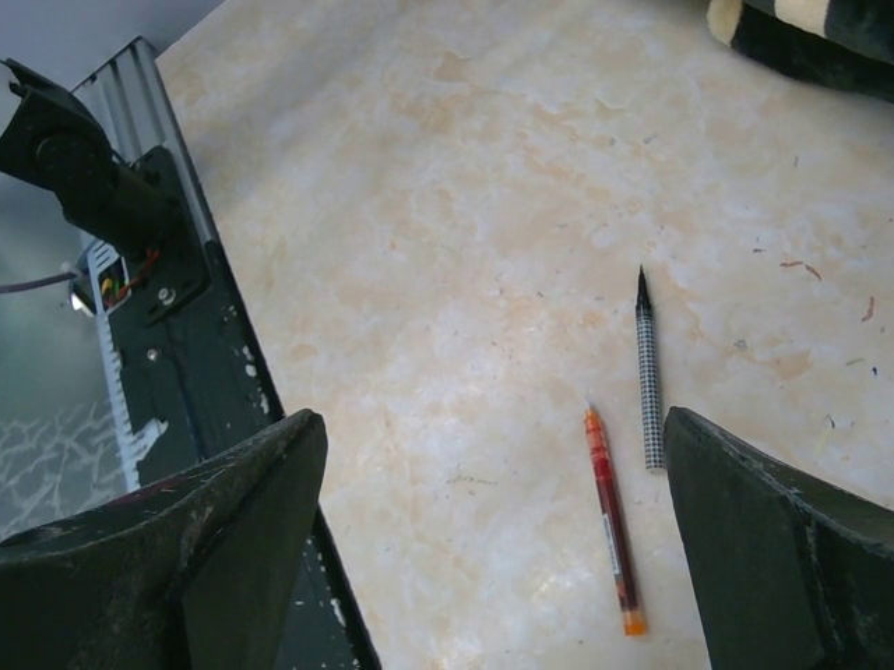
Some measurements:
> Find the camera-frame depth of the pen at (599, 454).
0.326 m.
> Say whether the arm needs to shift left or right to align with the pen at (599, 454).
Right.
